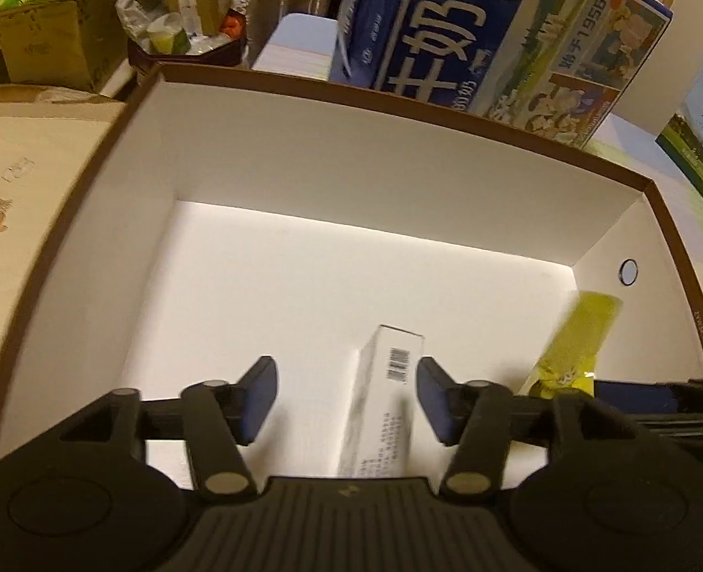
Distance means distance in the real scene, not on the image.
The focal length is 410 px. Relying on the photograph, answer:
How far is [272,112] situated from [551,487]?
0.727ft

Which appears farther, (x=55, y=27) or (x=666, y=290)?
(x=55, y=27)

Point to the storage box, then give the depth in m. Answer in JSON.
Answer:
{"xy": [303, 147], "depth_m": 0.239}

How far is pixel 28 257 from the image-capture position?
0.514 metres

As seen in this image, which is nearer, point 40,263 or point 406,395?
point 40,263

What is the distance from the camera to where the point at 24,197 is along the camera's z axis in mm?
564

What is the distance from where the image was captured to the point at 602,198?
0.257m

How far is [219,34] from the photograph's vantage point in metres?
0.810

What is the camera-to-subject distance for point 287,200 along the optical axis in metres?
0.280

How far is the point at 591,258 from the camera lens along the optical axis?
0.308 m

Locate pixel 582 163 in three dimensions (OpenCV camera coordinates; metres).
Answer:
(0.153, -0.079, 0.233)

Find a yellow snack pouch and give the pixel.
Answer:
(577, 346)

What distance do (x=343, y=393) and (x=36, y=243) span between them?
600 millimetres

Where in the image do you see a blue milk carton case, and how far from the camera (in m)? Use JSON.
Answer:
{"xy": [497, 41], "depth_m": 0.251}

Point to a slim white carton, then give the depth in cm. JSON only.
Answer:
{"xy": [386, 401], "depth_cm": 20.3}

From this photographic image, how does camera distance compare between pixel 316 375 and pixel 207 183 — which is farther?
pixel 207 183

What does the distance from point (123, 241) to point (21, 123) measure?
2.717 feet

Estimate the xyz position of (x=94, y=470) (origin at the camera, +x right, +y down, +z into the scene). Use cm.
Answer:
(-4.4, 3.3, 5.6)

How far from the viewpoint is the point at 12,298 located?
473 mm

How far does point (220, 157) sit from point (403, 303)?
0.156 metres

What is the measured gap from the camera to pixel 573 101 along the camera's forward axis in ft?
1.065
